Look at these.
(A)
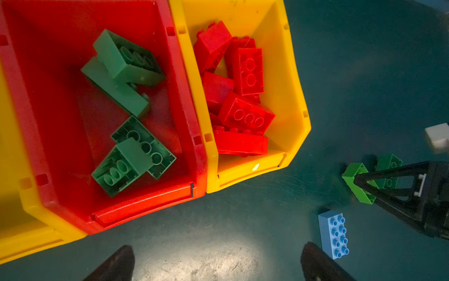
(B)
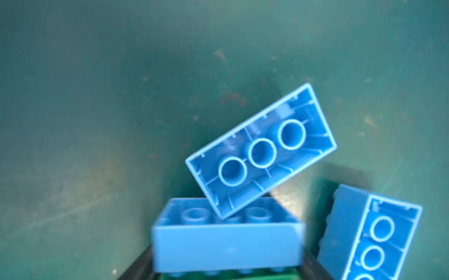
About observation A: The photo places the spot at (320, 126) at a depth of 294 millimeters.
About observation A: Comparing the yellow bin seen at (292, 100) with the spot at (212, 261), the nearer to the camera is the yellow bin seen at (292, 100).
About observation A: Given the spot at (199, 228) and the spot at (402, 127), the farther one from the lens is the spot at (402, 127).
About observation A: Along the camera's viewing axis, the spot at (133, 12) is 144 millimeters out.
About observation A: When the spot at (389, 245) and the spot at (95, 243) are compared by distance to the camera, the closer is the spot at (95, 243).
